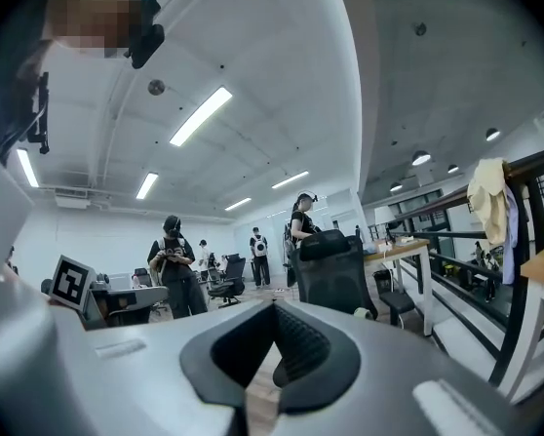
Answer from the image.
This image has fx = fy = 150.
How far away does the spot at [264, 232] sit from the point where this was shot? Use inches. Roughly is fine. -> I'd say 225 inches.
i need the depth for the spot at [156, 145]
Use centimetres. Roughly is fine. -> That's 268 centimetres.
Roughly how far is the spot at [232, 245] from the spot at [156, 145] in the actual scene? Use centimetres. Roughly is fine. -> Looks like 457 centimetres.
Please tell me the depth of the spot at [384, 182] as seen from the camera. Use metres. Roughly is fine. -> It's 5.34 metres away.
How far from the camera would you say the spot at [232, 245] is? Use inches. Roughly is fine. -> Depth: 243 inches.
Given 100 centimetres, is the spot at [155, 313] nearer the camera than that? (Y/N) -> N
